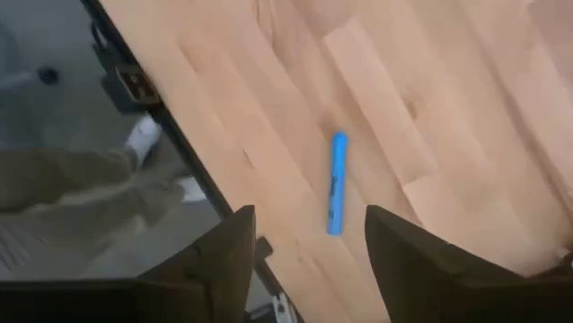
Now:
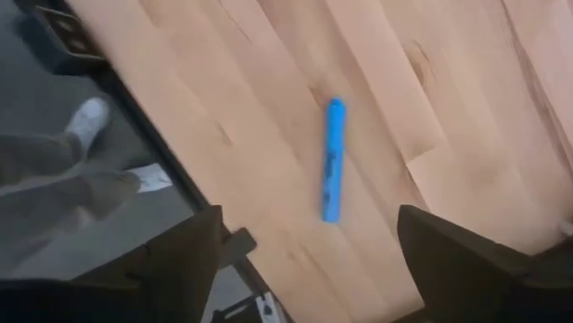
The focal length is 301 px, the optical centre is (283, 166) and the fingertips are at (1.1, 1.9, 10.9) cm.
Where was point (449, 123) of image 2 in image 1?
[441, 154]
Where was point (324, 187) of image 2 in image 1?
[329, 205]
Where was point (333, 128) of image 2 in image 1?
[336, 156]
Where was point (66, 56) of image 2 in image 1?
[132, 102]
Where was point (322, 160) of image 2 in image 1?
[328, 182]
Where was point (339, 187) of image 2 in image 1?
[342, 205]
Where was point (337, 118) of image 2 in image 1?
[341, 148]
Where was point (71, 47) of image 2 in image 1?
[137, 96]
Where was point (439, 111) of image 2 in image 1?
[431, 143]
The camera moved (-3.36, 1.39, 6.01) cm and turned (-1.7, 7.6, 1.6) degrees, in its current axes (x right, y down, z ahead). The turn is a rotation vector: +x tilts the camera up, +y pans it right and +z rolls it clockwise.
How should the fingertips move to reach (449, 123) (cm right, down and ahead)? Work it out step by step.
Same point in image 1: (441, 154)
Lens distortion: small
Without the rotation = (441, 154) rotated by (1.7, -7.6, -1.6) degrees = (393, 142)
Shift in x = 393 − 449 = -56 px
Pixels from centre = 393 − 283 = 110 px
Depth = (focal length × move right − pixels from centre × move ahead) ÷ shift = (301 × (-3.36) − 110 × 6.01) ÷ (-56) = (-1011.36 − 661.1) ÷ (-56) = -1672.46 ÷ (-56) = 29.9 cm
Right of the camera ≈ 16.7 cm
Down from the camera ≈ -4.3 cm
Offset = (right, down, depth) − fingertips = (16.7, -4.3, 29.9) − (1.1, 1.9, 10.9) = (15.6, -6.2, 19.0) cm
Between the fingers? no
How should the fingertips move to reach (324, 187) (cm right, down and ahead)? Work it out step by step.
Same point in image 1: (329, 205)
Lens distortion: small
Without the rotation = (329, 205) rotated by (1.7, -7.6, -1.6) degrees = (290, 195)
Shift in x = 290 − 324 = -34 px
Pixels from centre = 290 − 283 = 7 px
Depth = (focal length × move right − pixels from centre × move ahead) ÷ shift = (301 × (-3.36) − 7 × 6.01) ÷ (-34) = (-1011.36 − 42.07) ÷ (-34) = -1053.43 ÷ (-34) = 31.0 cm
Right of the camera = (x − centre x) × depth ÷ focal length = (324 − 283) × 31.0 ÷ 301 = 4.2 cm
Down from the camera = (y − centre y) × depth ÷ focal length = (187 − 166) × 31.0 ÷ 301 = 2.2 cm
Offset = (right, down, depth) − fingertips = (4.2, 2.2, 31.0) − (1.1, 1.9, 10.9) = (3.1, 0.3, 20.1) cm
Between the fingers? no
